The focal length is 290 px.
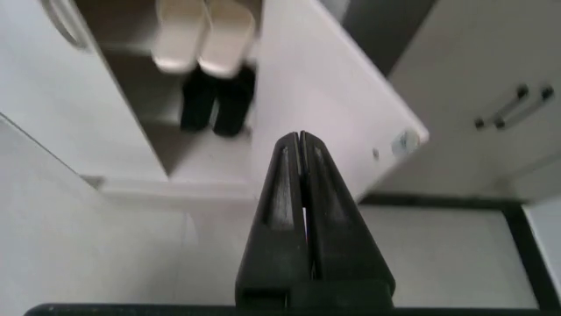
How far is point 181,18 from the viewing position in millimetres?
516

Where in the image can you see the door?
[329, 88]

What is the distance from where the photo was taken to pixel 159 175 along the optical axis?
2.827 ft

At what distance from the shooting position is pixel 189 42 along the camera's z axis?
0.499 meters

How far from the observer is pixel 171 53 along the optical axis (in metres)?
0.491

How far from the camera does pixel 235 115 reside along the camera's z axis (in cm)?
69.9

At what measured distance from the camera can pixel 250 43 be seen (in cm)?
52.0

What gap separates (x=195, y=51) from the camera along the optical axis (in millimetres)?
498

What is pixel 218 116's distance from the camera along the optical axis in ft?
2.295
